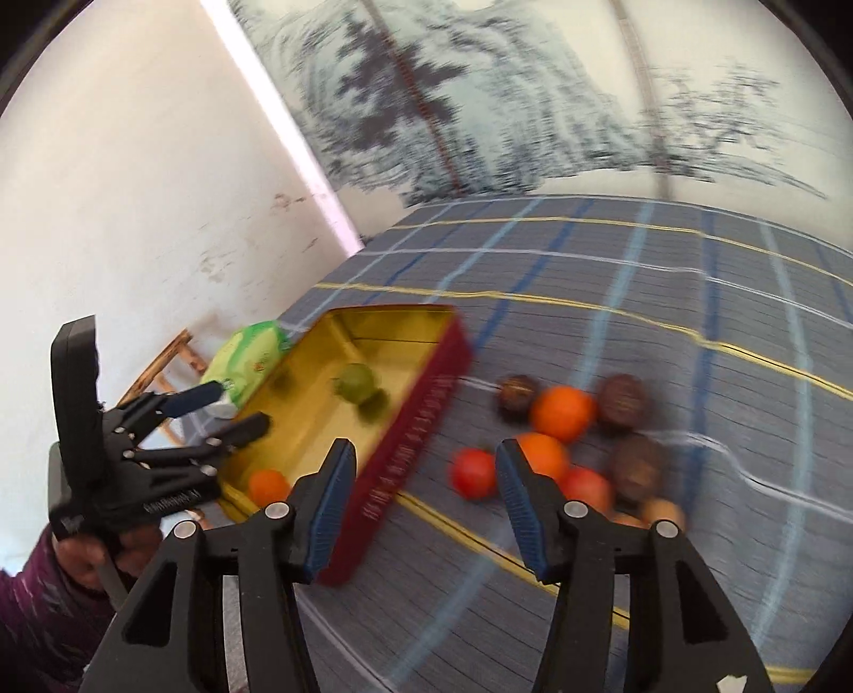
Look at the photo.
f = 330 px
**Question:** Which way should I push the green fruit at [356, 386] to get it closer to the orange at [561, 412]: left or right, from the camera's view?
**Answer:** right

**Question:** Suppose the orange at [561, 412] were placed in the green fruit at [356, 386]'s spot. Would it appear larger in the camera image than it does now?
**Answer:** no

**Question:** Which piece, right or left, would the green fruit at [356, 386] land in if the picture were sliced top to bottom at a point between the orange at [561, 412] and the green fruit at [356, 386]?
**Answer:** left

